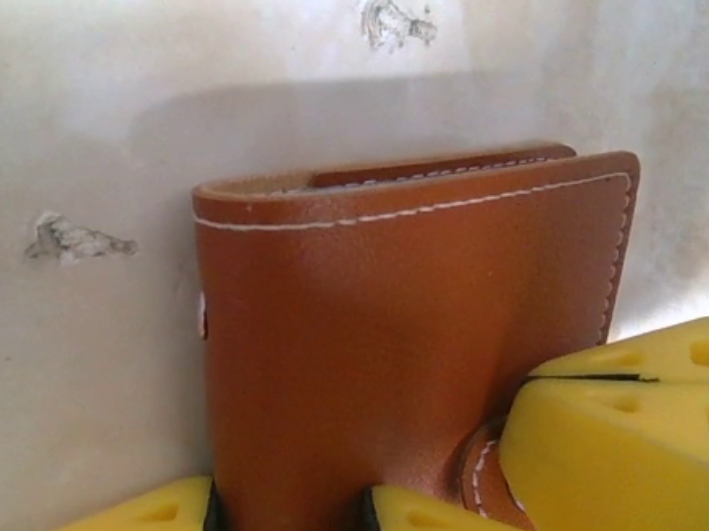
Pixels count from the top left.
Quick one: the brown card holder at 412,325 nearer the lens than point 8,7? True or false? False
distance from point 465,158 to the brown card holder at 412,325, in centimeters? It comes to 3.3 centimeters.
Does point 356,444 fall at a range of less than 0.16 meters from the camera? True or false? True
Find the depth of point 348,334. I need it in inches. Somewhere near 3.1 inches.
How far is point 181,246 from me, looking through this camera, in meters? Close to 0.080 meters.
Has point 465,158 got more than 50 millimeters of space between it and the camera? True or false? True
